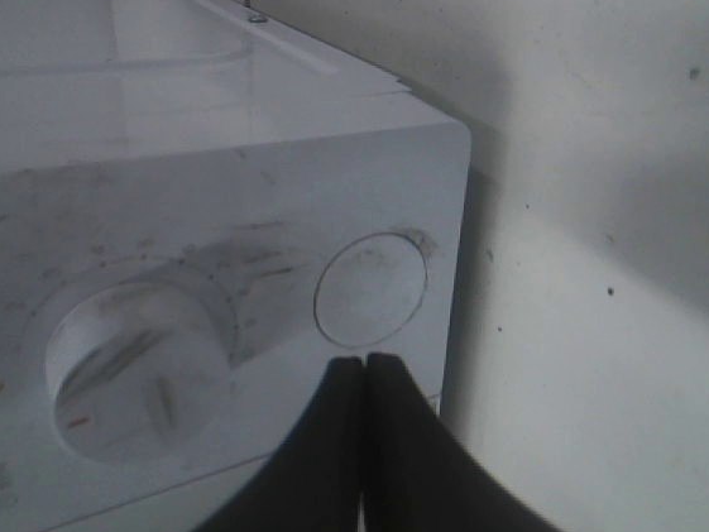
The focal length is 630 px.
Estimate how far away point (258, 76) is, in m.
0.20
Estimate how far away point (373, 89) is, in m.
0.19
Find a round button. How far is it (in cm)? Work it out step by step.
Pixel: (370, 288)
Edges: (325, 335), (415, 245)
Size in pixels = √((415 - 325)² + (335 - 245)²) = 127 px
Actual size ≈ 3.5 cm
Depth = focal length · actual size / size in pixels = 630 · 3.5 / 127 = 17.4 cm
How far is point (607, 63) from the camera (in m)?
0.15
